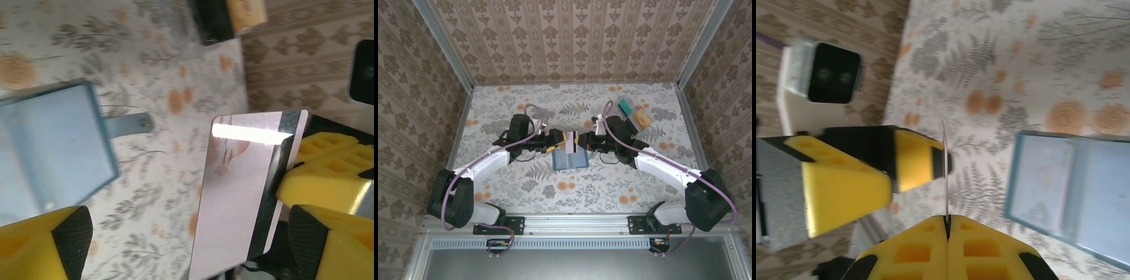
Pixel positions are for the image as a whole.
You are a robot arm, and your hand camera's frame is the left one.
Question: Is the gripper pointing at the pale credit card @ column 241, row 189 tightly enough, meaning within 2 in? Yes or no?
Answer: yes

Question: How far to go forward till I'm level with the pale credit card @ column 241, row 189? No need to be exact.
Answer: It's 0.02 m.

